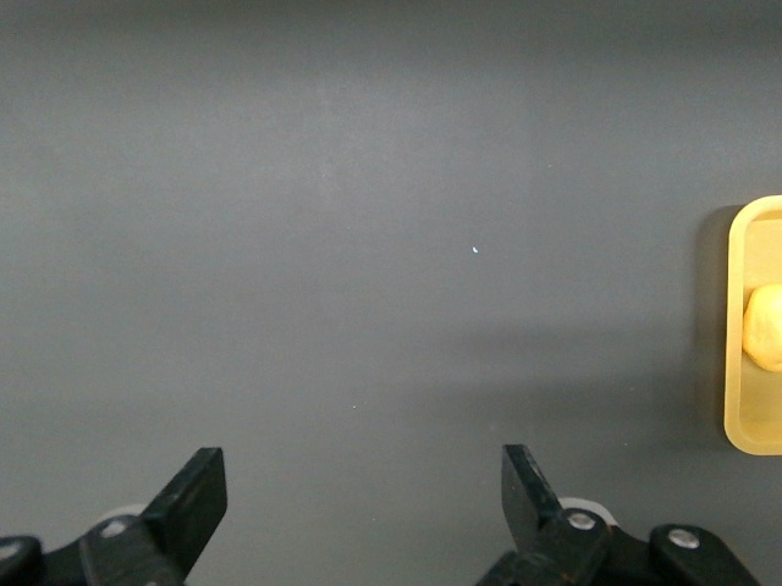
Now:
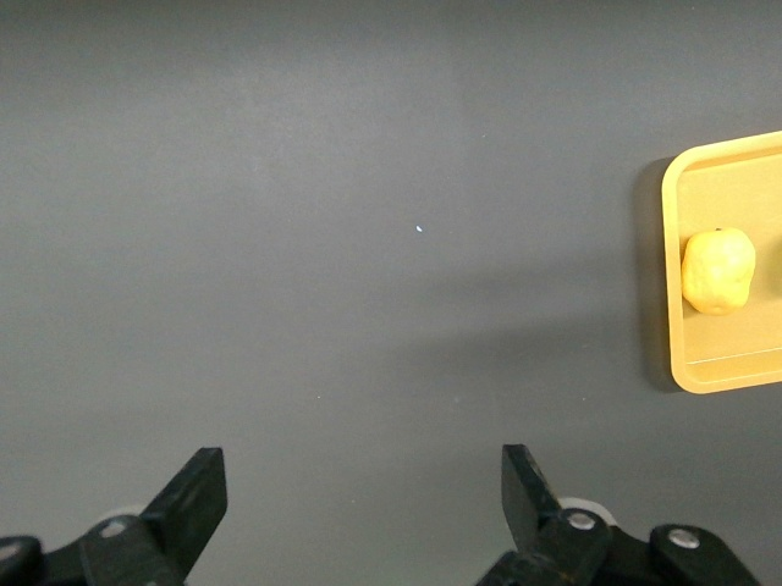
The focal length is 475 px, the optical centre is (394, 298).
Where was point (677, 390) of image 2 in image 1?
[729, 448]
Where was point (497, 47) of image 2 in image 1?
[573, 81]
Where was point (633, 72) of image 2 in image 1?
[708, 118]
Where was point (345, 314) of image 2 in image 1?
[391, 326]
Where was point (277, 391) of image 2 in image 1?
[314, 395]
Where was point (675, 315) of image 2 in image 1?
[732, 367]
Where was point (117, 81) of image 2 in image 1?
[209, 81]
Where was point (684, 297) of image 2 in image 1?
[745, 349]
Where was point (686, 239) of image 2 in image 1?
[750, 290]
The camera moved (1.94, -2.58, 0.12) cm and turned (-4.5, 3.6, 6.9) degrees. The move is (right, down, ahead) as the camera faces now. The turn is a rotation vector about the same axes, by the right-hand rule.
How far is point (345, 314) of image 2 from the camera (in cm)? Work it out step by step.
Match in image 1: (391, 326)
Lens distortion: small
Corrected for the turn = (391, 326) rotated by (4.5, -3.6, -6.9) degrees = (362, 291)
Disparity in y = 291 − 314 = -23 px
Pixels from centre = 291 − 298 = -7 px
Depth = (focal length × move down − pixels from centre × move ahead) ÷ disparity = (475 × (-2.58) − (-7) × 0.12) ÷ (-23) = (-1225.5 − (-0.84)) ÷ (-23) = -1224.66 ÷ (-23) = 53.2 cm
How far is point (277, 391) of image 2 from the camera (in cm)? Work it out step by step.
Match in image 1: (314, 395)
Lens distortion: small
Corrected for the turn = (314, 395) rotated by (4.5, -3.6, -6.9) degrees = (294, 368)
Disparity in y = 368 − 391 = -23 px
Pixels from centre = 368 − 298 = 70 px
Depth = (focal length × move down − pixels from centre × move ahead) ÷ disparity = (475 × (-2.58) − 70 × 0.12) ÷ (-23) = (-1225.5 − 8.4) ÷ (-23) = -1233.9 ÷ (-23) = 53.6 cm
